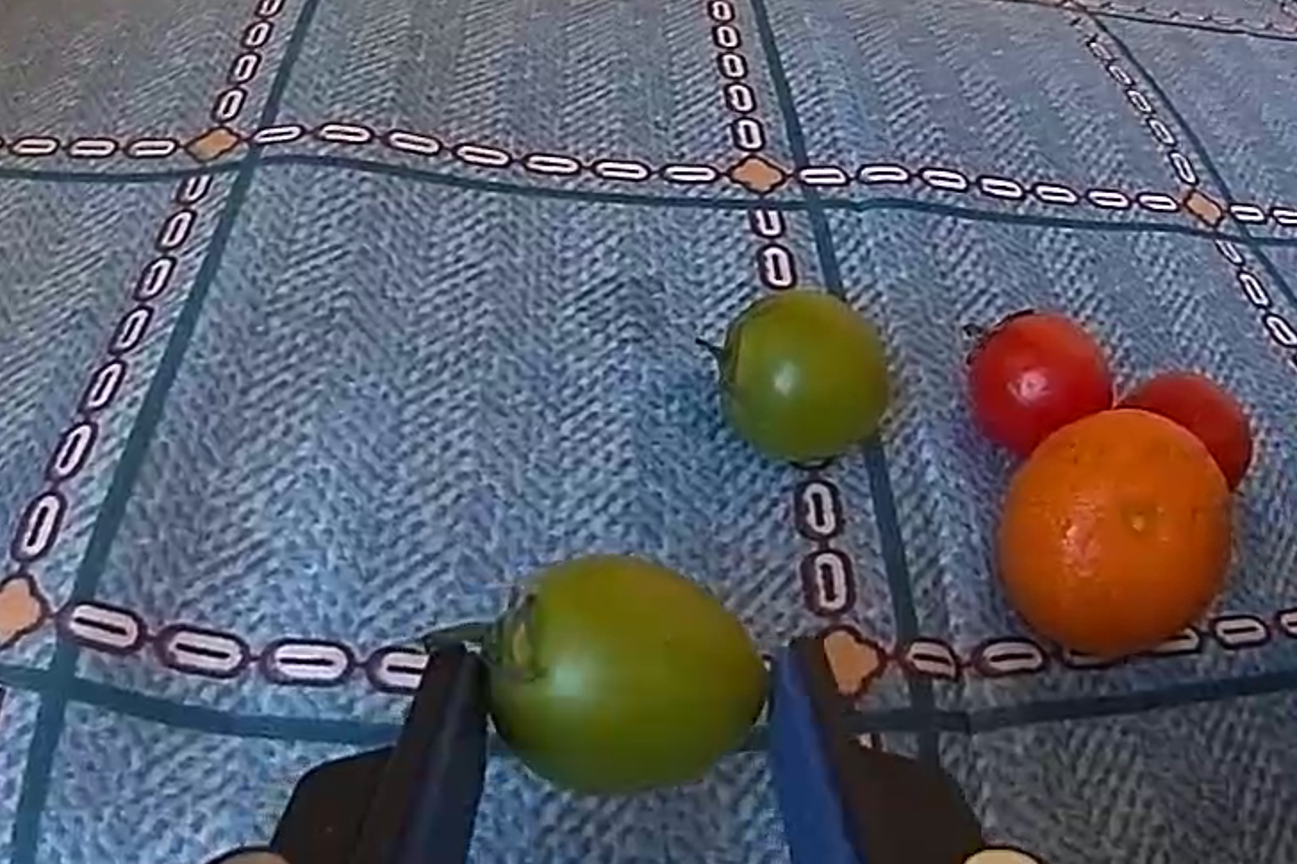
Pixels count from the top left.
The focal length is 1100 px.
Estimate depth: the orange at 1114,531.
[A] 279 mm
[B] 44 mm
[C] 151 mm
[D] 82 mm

C

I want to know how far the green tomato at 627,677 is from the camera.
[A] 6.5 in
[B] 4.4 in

B

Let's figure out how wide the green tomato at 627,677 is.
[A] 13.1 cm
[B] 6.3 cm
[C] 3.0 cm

C

